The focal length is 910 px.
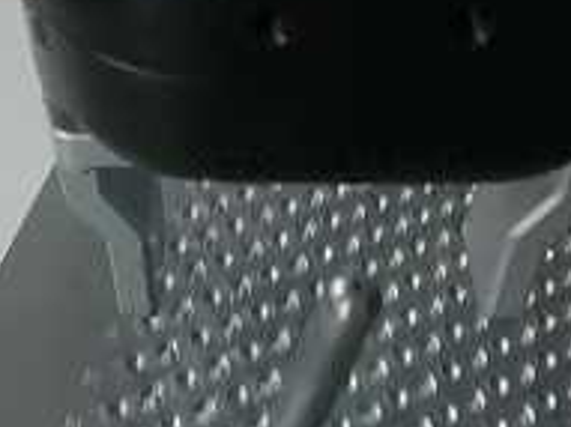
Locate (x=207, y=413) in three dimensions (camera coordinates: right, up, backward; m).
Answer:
(-0.028, -0.073, -0.326)

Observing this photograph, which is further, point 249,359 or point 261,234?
point 261,234

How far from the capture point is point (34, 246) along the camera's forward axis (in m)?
0.358

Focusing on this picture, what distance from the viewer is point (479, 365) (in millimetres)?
374

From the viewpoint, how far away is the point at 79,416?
315mm

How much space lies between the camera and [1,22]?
0.467 meters

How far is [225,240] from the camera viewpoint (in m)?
0.383

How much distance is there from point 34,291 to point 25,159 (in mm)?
76

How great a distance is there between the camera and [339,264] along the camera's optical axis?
389 mm

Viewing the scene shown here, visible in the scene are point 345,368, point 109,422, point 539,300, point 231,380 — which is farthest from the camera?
point 539,300

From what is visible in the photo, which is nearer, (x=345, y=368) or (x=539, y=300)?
(x=345, y=368)

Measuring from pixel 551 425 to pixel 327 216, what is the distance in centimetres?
12.8

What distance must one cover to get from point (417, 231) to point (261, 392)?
0.117m

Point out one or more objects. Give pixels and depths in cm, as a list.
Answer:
- post (306,377): 19.2 cm

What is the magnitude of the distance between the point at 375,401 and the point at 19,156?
18.7cm

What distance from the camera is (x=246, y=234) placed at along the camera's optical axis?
0.388 metres

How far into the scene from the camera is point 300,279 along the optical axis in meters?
0.378

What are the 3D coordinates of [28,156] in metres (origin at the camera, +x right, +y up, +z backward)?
(-0.113, 0.025, -0.398)
